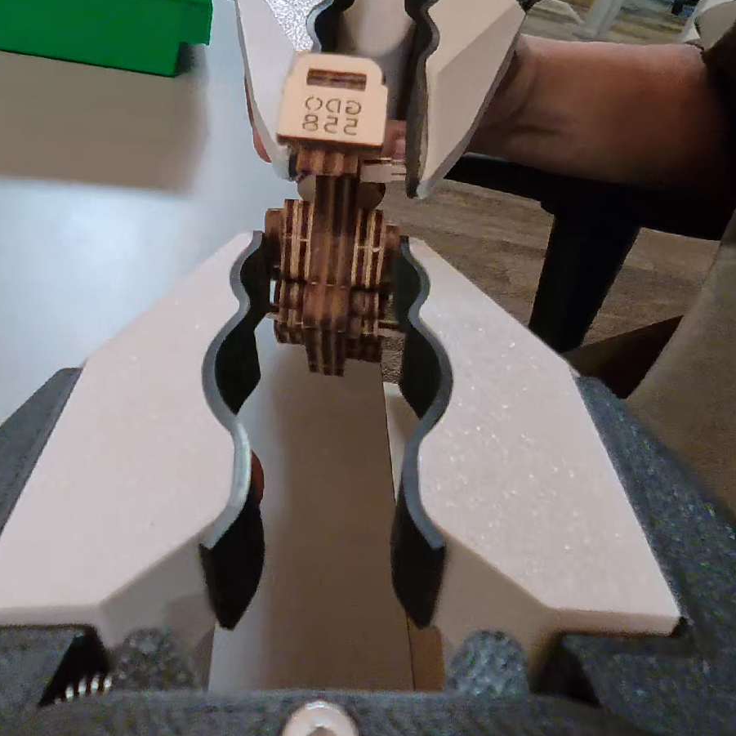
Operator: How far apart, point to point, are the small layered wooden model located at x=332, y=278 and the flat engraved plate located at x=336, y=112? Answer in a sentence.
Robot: The estimated distance from the flat engraved plate located at x=336, y=112 to the small layered wooden model located at x=332, y=278 is 3.3 cm.
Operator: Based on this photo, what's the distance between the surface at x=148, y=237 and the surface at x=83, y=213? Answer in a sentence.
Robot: Measured in 3D, the distance from the surface at x=148, y=237 to the surface at x=83, y=213 is 3.2 cm.
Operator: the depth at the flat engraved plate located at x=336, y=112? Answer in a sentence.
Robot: From where the picture was taken, the flat engraved plate located at x=336, y=112 is about 11.2 cm away.
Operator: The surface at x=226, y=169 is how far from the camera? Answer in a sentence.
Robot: The picture puts the surface at x=226, y=169 at a depth of 33.9 cm.
